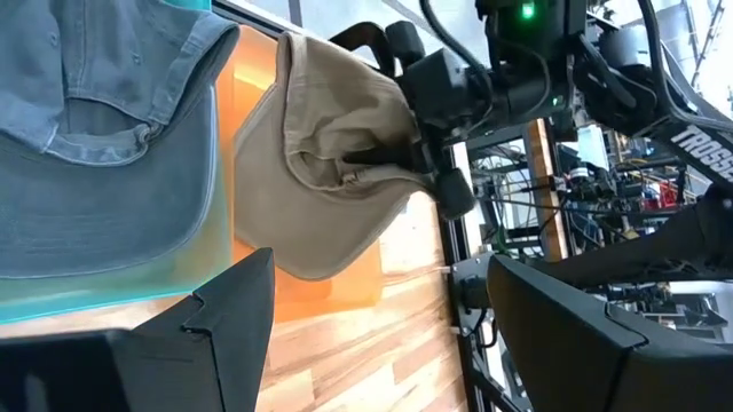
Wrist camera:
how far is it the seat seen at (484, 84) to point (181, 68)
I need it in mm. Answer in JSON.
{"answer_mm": null}

Say the depth of point (459, 309). I need it in mm. Answer in JSON.
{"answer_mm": 702}

Give the pixel coordinates of the tan hat. Answer in JSON.
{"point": [332, 149]}

